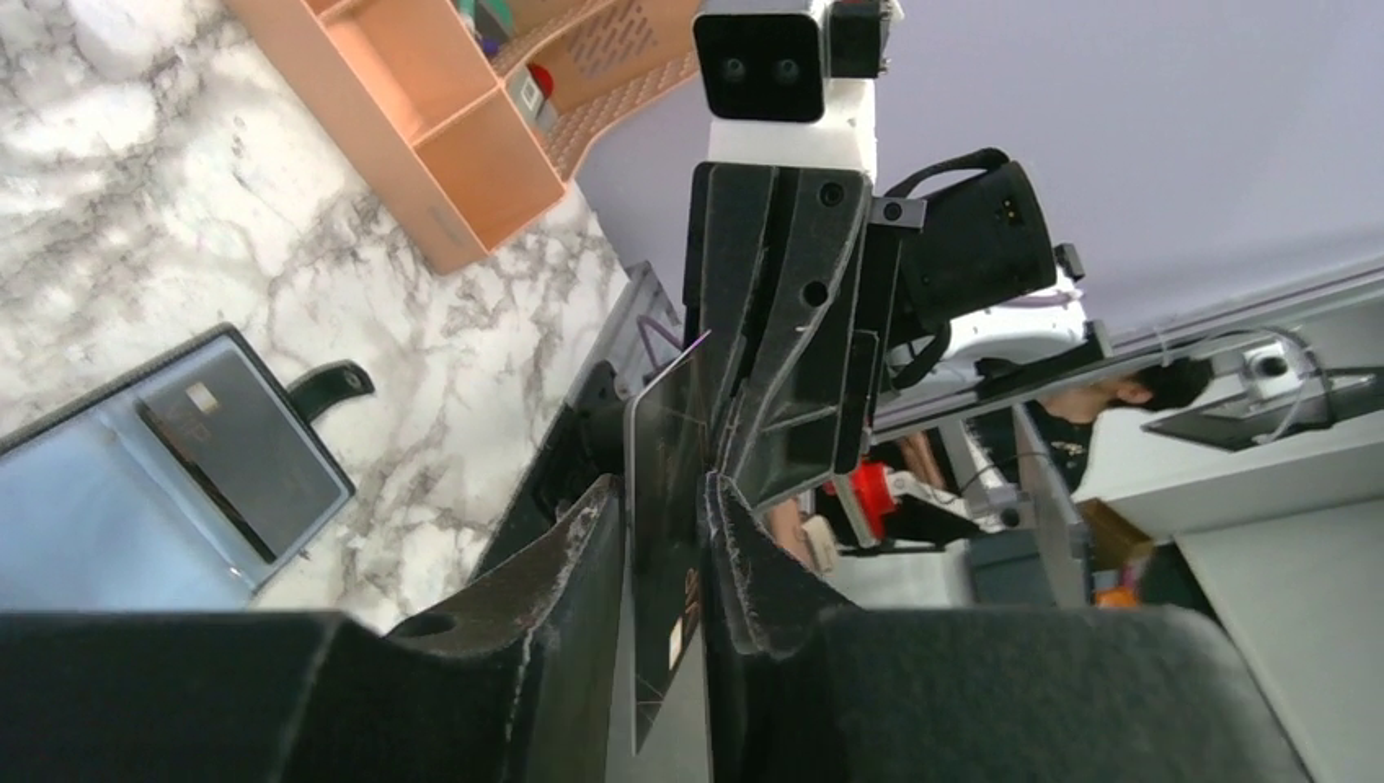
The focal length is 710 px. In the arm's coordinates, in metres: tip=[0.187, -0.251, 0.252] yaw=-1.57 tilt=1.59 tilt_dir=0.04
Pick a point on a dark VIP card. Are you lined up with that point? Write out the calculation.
Dark VIP card: pixel (214, 415)
Going straight down, the gripper lands at: (49, 689)
Offset right in the image ≈ -0.004 m
Offset up in the image ≈ 0.114 m
Image right, in the arm's axes = (cos(yaw), sin(yaw)) = (cos(-1.57), sin(-1.57)) = (0.001, -1.000)
Image up, in the arm's axes = (-sin(yaw), cos(yaw)) = (1.000, 0.001)
Move = offset right * image right + offset up * image up = -0.004 * (0.001, -1.000) + 0.114 * (1.000, 0.001) = (0.114, 0.004) m
Target = tip + move = (0.187, -0.251) + (0.114, 0.004) = (0.301, -0.247) m
Distance to move = sqrt(0.114^2 + 0.004^2) = 0.114 m
Lined up (within 0.02 m)? 0.114 >= 0.02, so no
